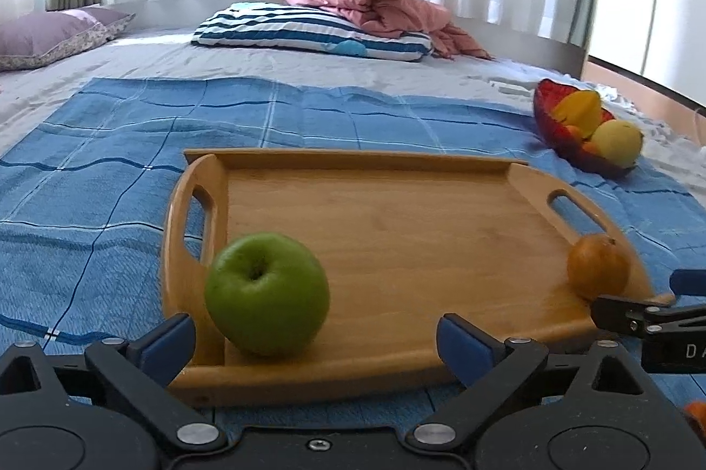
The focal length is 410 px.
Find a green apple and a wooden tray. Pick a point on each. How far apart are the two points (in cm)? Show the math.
Green apple: at (267, 294), depth ≈ 17.6 cm
Wooden tray: at (391, 225), depth ≈ 31.6 cm
Gap across the image ≈ 8.5 cm
Depth gap = 31.6 - 17.6 = 14.0 cm
Total distance = √(gap across the image² + depth gap²) = √(8.5² + 14.0²) = 16.4 cm
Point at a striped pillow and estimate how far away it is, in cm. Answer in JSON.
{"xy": [310, 31], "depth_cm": 104.5}
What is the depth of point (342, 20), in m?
1.083
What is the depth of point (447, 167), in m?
0.409
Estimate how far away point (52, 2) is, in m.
1.128
